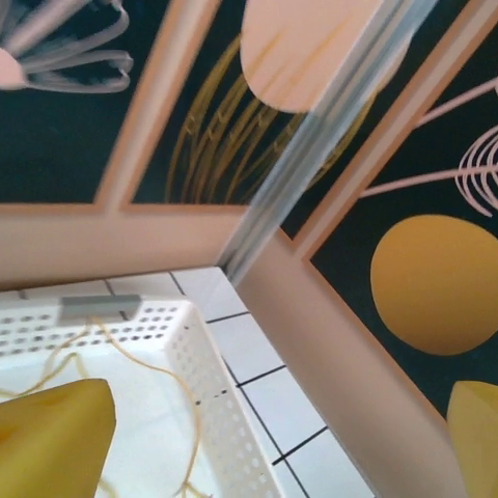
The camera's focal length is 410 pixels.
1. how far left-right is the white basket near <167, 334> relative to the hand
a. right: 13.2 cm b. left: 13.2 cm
b
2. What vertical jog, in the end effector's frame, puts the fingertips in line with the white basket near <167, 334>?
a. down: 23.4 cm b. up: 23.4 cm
a
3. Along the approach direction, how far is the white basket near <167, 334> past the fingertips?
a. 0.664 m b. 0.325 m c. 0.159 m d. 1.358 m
b
